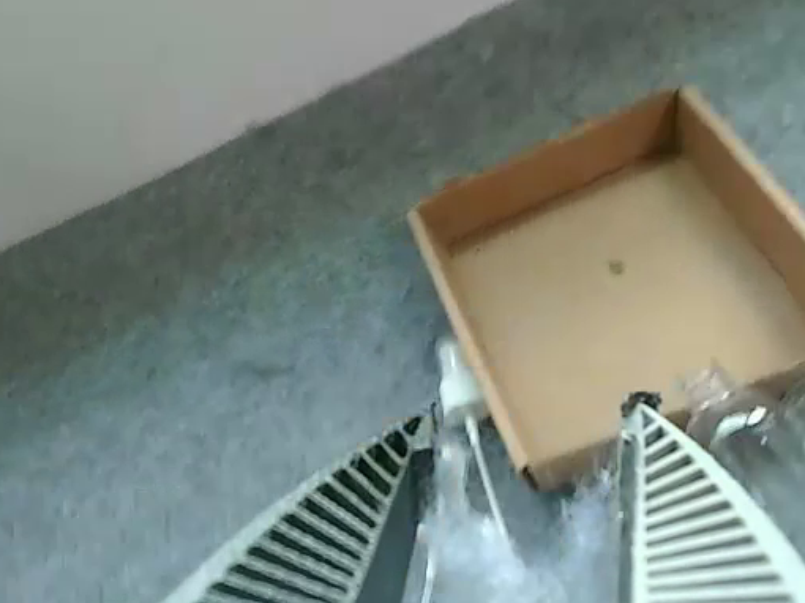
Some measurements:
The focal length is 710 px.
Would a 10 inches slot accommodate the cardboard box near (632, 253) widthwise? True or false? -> true
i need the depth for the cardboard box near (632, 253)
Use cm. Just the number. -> 36.0
